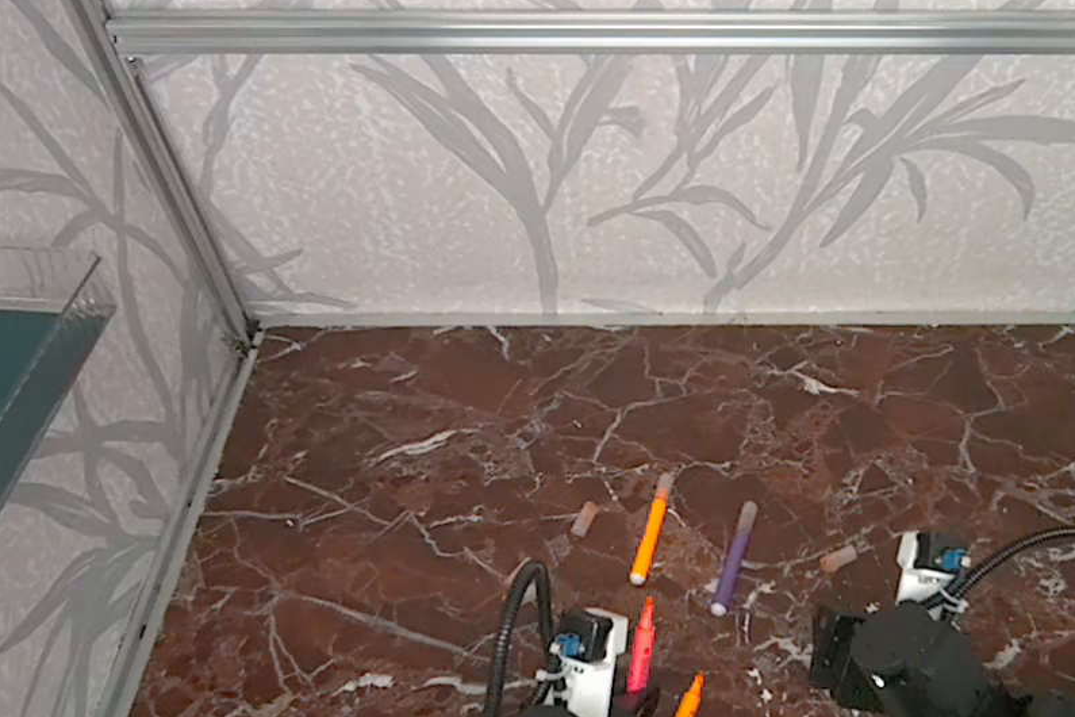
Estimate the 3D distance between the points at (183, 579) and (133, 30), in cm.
54.1
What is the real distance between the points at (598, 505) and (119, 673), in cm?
50.4
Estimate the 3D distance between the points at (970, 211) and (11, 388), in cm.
96.6
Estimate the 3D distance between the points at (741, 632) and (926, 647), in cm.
37.7
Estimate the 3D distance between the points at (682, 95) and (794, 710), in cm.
63.2
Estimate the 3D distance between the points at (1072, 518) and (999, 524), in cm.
7.9
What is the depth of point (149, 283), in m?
1.088
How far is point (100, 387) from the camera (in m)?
0.995
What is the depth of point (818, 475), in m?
1.095
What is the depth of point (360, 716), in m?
0.919
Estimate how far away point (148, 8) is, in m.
0.958
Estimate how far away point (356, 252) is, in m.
1.200
